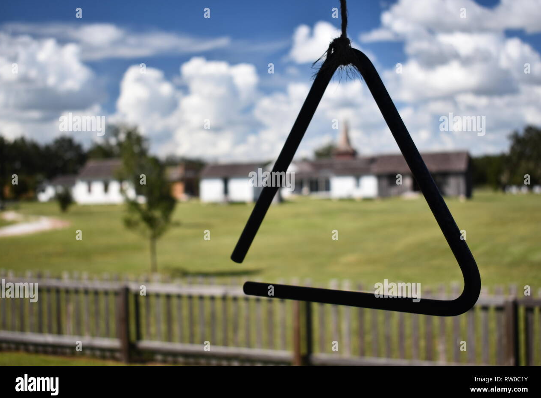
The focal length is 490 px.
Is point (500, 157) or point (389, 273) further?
point (500, 157)

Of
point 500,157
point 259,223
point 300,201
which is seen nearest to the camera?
point 259,223

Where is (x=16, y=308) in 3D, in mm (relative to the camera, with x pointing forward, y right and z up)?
(7126, -3680, -1589)

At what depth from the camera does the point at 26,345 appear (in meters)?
6.96

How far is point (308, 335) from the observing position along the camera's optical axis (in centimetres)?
587

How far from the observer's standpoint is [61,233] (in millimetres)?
23081

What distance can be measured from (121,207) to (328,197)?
1705cm

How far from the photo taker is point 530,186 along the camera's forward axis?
32.2 metres

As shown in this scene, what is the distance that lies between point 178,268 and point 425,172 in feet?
46.0

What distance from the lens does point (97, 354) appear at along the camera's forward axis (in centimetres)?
676

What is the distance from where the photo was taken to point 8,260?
16.1 metres

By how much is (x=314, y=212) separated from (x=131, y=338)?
2196 centimetres

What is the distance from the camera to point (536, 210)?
71.0ft

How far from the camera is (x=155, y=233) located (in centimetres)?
1277

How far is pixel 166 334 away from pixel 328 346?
274 cm

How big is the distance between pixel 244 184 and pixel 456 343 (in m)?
34.9

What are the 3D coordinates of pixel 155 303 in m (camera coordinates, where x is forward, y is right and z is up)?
(6.62, -1.55, -1.41)

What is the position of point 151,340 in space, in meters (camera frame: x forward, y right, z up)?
(6.56, -1.59, -1.89)

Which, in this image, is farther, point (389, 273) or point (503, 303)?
point (389, 273)

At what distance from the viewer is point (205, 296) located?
6.37 m

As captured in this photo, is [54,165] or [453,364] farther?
[54,165]

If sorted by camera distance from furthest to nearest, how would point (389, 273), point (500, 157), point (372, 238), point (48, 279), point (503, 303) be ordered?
point (500, 157) → point (372, 238) → point (389, 273) → point (48, 279) → point (503, 303)

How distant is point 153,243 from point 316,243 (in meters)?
7.40
